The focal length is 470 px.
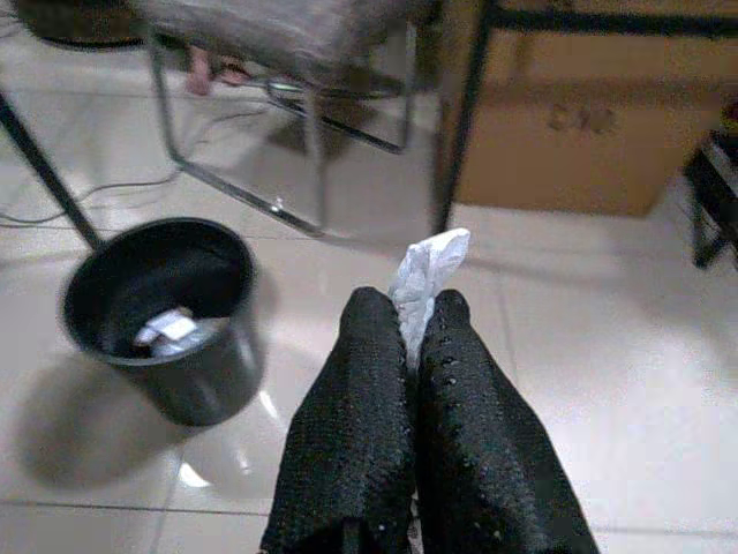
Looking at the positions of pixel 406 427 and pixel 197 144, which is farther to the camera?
pixel 197 144

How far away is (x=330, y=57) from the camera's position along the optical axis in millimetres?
693

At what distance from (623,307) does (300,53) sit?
0.728 metres

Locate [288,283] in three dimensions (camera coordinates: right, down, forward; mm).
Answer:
(-153, 23, 906)

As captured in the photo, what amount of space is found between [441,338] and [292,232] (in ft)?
3.068

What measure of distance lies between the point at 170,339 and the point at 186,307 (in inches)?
2.78

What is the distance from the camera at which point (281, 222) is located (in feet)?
3.310

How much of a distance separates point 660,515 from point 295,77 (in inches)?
33.01

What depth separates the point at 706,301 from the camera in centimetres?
89.0

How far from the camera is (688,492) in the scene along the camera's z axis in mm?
686

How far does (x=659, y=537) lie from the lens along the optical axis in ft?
2.130

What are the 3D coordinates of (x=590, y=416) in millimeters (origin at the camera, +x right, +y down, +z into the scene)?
(363, 235, 756)

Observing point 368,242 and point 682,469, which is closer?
point 682,469

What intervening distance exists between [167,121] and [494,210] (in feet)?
2.457

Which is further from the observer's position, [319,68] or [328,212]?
[328,212]

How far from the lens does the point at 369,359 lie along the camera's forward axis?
0.068 meters

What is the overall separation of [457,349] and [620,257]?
1.019 meters

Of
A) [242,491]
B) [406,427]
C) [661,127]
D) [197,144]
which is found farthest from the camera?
[197,144]

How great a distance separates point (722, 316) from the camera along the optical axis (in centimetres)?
87.2

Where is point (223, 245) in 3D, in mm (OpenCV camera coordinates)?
(-217, -39, 701)

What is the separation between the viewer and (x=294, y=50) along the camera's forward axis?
682 mm

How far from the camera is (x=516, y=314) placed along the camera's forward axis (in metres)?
0.870

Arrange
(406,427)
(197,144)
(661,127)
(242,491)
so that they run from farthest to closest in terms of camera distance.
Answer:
(197,144) > (661,127) > (242,491) > (406,427)
